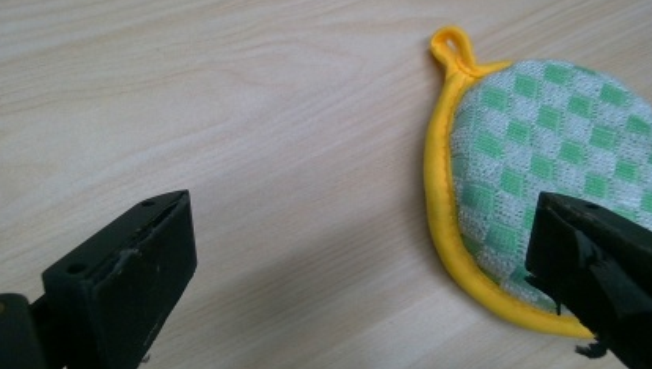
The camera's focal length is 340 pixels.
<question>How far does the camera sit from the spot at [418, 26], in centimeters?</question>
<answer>17.8 cm</answer>
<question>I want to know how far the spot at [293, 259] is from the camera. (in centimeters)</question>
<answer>13.8 cm</answer>
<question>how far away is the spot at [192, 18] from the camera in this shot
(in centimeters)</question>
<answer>16.2 cm</answer>
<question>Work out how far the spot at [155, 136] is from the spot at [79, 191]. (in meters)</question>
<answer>0.035 m</answer>
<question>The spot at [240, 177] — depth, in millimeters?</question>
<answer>145 mm</answer>
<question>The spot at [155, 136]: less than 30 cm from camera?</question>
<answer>yes</answer>
